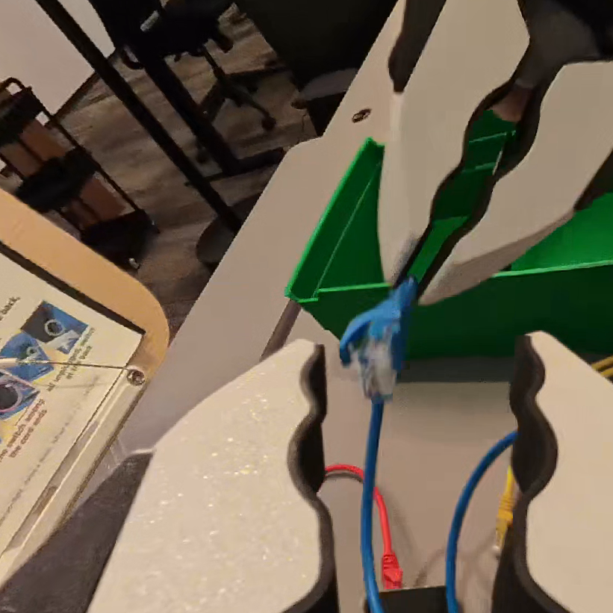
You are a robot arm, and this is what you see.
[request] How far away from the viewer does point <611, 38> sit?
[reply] Roughly 16.9 cm
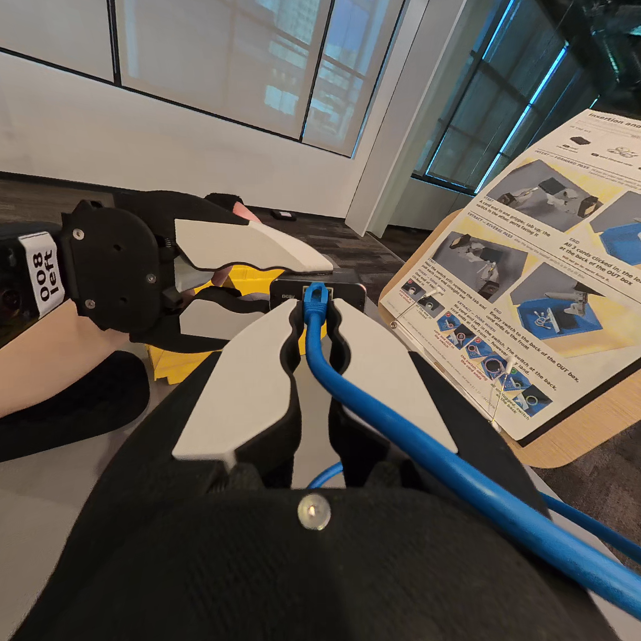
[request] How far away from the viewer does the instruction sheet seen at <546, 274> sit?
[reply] Roughly 36.3 cm
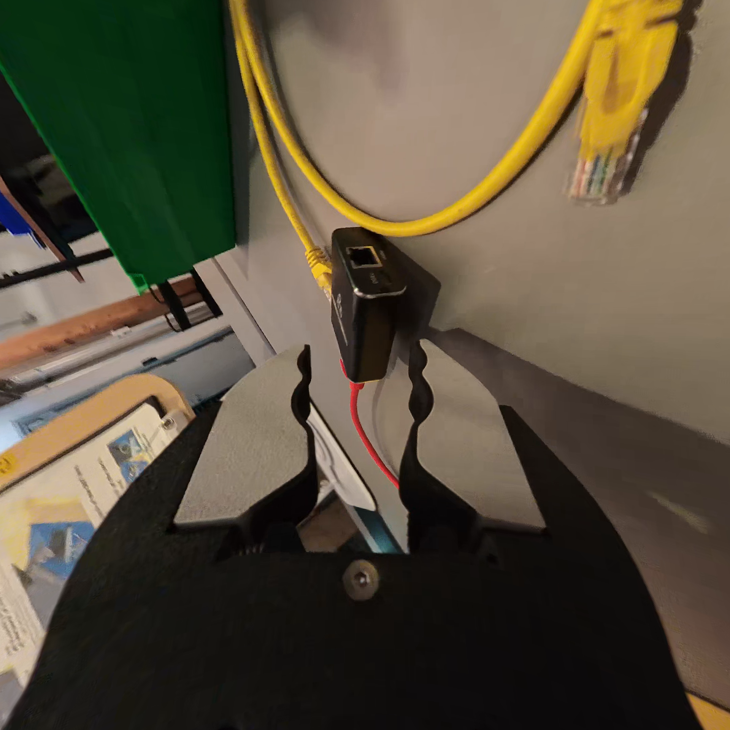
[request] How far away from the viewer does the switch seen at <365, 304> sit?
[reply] Roughly 12.3 cm
